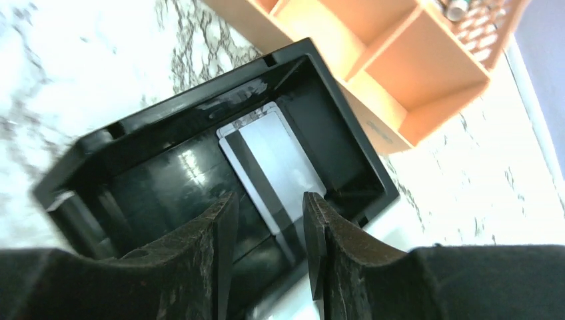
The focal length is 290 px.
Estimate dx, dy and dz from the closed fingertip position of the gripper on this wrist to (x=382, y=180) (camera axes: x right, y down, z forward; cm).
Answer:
(6.9, -0.7, 3.4)

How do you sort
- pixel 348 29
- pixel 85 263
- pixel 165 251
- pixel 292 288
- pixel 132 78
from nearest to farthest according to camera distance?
1. pixel 85 263
2. pixel 165 251
3. pixel 292 288
4. pixel 132 78
5. pixel 348 29

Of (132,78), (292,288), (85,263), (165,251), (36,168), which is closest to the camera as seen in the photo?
(85,263)

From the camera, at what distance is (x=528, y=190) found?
1.170 feet

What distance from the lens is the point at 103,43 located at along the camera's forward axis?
0.685 feet

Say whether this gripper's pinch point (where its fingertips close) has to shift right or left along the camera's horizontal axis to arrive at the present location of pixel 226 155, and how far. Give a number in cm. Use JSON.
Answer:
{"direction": "left", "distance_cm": 3.8}

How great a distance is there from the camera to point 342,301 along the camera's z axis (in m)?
0.065

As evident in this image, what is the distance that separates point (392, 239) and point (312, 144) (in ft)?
0.296

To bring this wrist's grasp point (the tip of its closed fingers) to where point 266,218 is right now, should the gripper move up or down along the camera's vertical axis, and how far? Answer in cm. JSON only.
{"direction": "down", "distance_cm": 2.6}

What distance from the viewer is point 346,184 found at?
8.53 inches

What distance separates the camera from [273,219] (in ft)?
0.759

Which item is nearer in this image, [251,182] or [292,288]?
[292,288]

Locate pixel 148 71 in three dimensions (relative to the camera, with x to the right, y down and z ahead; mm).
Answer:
(-103, -68, 217)

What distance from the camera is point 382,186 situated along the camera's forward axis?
0.183 metres

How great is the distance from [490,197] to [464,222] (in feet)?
0.170

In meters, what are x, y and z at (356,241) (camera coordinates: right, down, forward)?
(0.021, 0.023, 0.083)

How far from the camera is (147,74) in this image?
0.217 meters

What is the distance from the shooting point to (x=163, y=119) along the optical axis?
145 mm

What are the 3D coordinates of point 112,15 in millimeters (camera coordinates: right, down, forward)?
(-129, -110, 214)

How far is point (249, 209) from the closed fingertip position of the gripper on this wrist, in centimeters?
8.5

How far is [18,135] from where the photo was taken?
184 millimetres

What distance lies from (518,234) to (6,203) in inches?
19.07

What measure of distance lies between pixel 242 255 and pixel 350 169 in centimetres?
10.5

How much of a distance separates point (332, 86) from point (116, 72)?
15.7cm

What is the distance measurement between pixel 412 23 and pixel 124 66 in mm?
217

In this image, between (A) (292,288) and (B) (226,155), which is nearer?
(A) (292,288)
